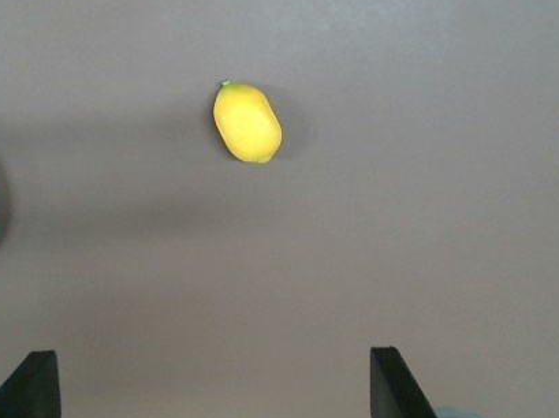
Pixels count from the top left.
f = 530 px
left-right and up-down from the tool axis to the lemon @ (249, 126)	right by 0.01m / up by 0.05m
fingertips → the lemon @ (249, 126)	0.38m
